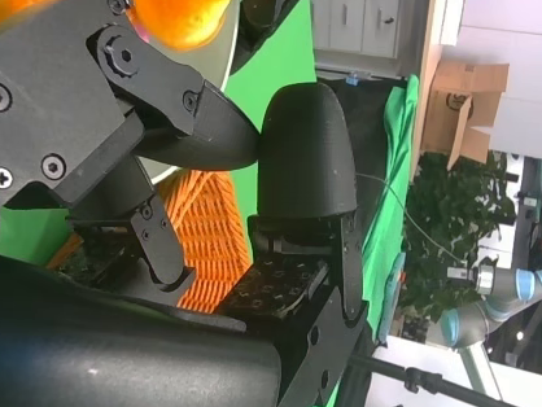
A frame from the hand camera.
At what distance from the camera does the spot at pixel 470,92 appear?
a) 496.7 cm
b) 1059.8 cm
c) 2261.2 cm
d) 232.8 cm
d) 232.8 cm
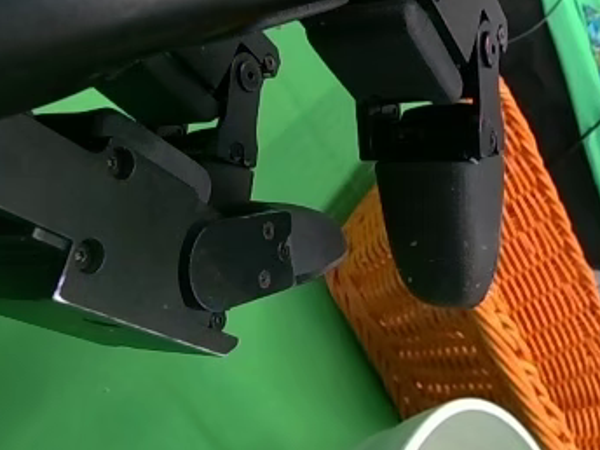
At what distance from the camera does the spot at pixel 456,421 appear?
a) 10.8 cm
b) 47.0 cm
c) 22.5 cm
c) 22.5 cm
